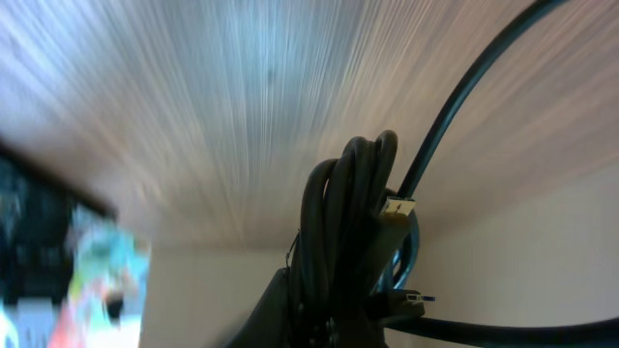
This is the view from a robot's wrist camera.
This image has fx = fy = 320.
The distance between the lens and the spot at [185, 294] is 90.7 cm.
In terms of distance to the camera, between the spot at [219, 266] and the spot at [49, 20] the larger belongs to the spot at [219, 266].
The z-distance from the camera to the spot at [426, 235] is 81.1 cm.
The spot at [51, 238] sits 43.0 cm from the camera.
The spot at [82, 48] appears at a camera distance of 21.7 cm.
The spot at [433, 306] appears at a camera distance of 83.3 cm.
